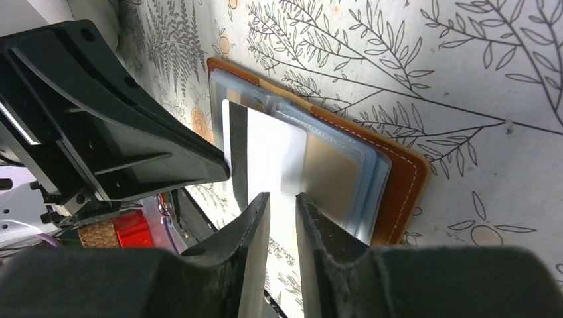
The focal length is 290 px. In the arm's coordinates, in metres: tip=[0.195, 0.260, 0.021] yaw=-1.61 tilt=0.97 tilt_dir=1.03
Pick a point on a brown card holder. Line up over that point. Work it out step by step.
Brown card holder: pixel (409, 172)
Going straight down, the gripper lands at: (291, 193)
Gap right in the image ≈ 0.056 m
Gap up in the image ≈ 0.033 m
Image right, in the arm's axes = (cos(yaw), sin(yaw)) = (cos(-1.61), sin(-1.61)) = (-0.039, -0.999)
Image up, in the arm's axes = (-sin(yaw), cos(yaw)) = (0.999, -0.039)
Move = gap right · image right + gap up · image up = 0.056 · (-0.039, -0.999) + 0.033 · (0.999, -0.039) = (0.031, -0.057) m
Target = tip + move = (0.195, 0.260) + (0.031, -0.057) = (0.226, 0.203) m
Distance to move = √(0.031² + (-0.057)²) = 0.065 m
Already lined up (within 0.02 m)? 0.065 ≥ 0.02, so no
